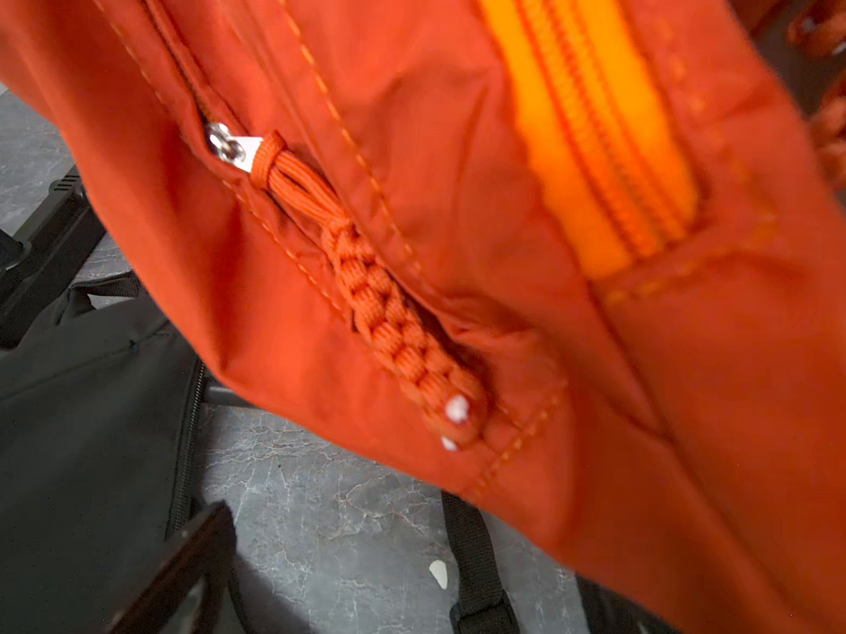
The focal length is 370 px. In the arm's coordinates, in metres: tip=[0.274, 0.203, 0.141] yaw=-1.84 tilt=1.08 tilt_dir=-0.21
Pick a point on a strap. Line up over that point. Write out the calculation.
Strap: pixel (486, 629)
Where the gripper would land: (419, 561)
Offset right in the image ≈ 0.032 m
Offset up in the image ≈ -0.026 m
Image right, in the arm's axes = (cos(yaw), sin(yaw)) = (cos(-1.84), sin(-1.84)) = (-0.266, -0.964)
Image up, in the arm's axes = (-sin(yaw), cos(yaw)) = (0.964, -0.266)
Move = offset right × image right + offset up × image up = 0.032 × (-0.266, -0.964) + (-0.026) × (0.964, -0.266) = (-0.034, -0.024) m
Target = tip + move = (0.274, 0.203) + (-0.034, -0.024) = (0.240, 0.179) m
Distance to move = √((-0.034)² + (-0.024)²) = 0.042 m
Lined up already (within 0.02 m)? 0.042 ≥ 0.02, so no
